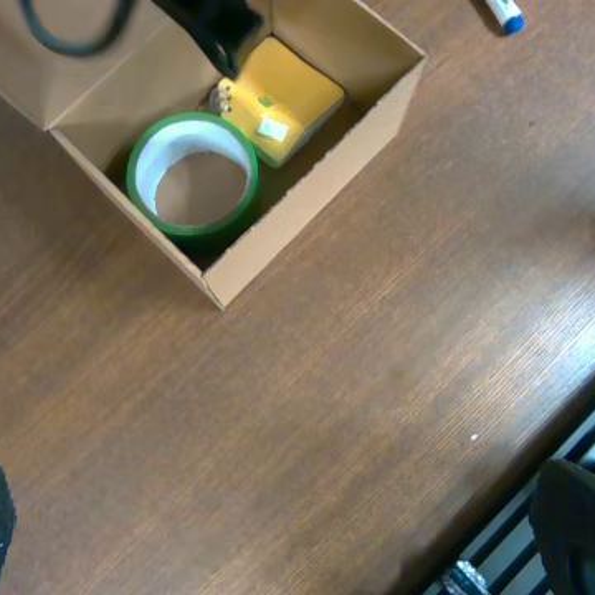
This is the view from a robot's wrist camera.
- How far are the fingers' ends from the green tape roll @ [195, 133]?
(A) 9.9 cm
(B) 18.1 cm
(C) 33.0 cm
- C
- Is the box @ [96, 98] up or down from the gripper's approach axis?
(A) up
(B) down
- A
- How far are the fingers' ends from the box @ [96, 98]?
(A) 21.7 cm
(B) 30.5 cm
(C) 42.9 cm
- B
